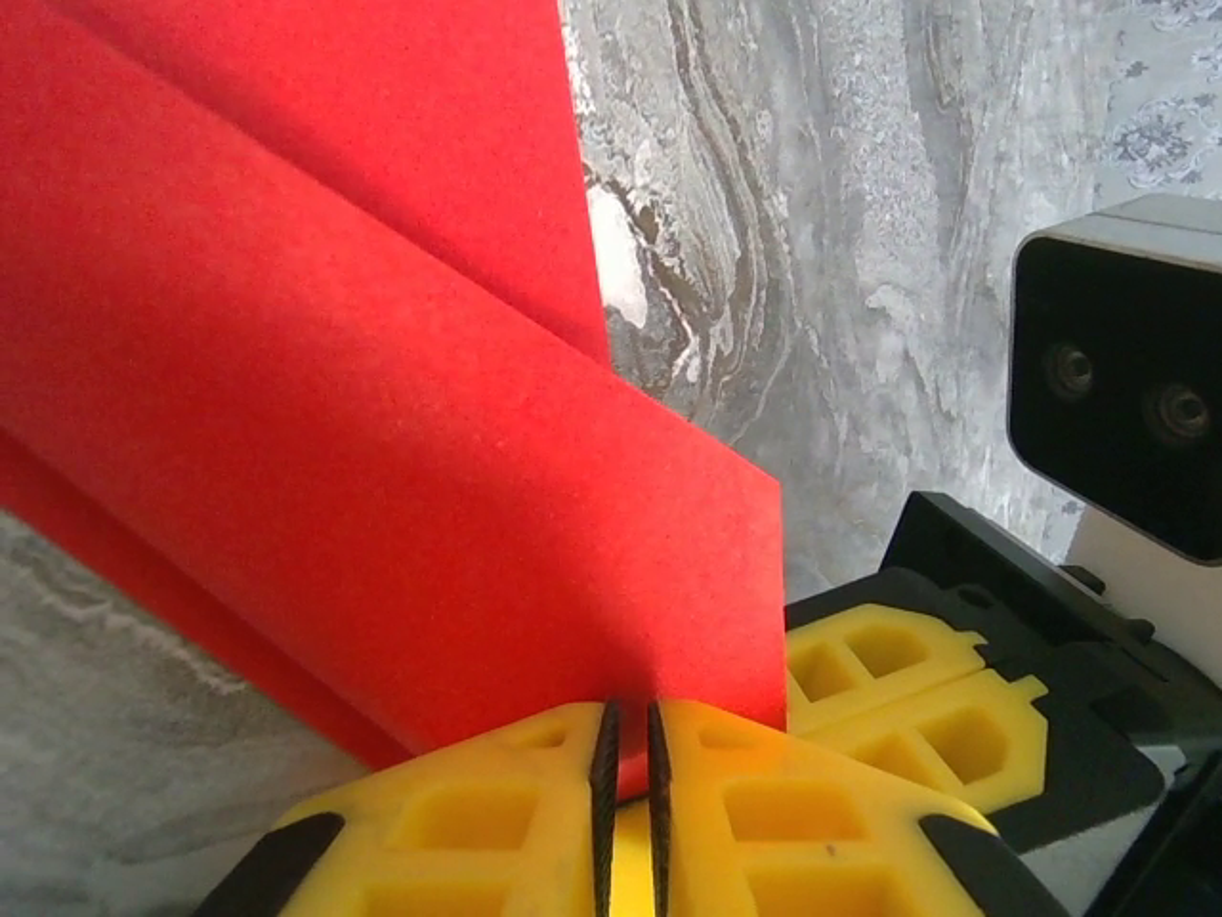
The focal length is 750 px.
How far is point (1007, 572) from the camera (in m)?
0.133
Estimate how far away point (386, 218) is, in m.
0.071
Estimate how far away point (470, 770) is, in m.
0.072
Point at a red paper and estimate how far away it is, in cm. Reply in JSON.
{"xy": [461, 520], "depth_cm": 7.4}
